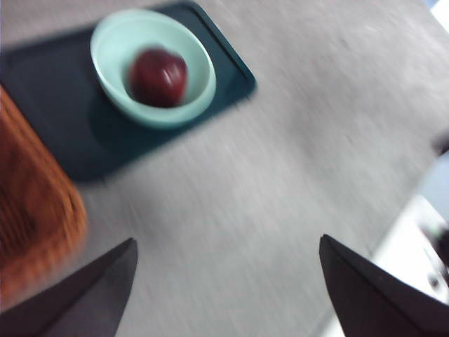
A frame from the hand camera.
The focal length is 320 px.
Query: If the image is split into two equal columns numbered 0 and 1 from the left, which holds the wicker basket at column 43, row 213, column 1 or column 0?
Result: column 0
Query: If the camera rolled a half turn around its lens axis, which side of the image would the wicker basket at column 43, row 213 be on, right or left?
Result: right
